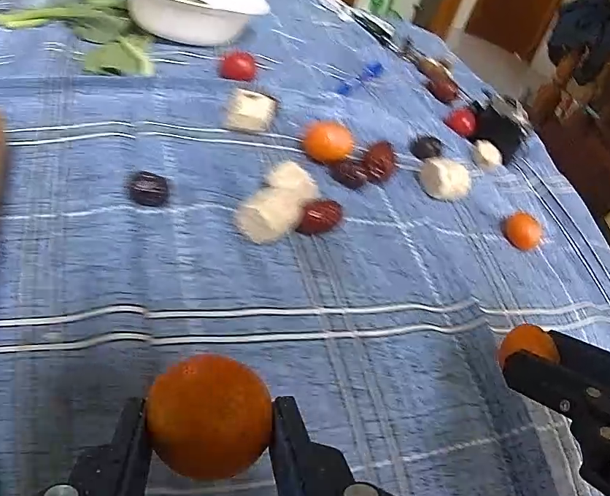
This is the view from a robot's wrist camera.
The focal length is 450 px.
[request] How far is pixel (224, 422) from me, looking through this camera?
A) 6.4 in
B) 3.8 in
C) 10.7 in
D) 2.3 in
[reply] B
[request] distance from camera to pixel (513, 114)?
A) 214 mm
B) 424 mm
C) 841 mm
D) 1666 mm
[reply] B
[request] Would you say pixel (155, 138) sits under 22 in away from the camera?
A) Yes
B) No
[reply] A
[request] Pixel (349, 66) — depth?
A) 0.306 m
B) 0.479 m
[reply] B
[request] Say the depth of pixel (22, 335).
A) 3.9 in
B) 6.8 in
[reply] B
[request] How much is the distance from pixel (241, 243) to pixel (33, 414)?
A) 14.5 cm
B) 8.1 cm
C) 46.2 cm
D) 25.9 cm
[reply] A
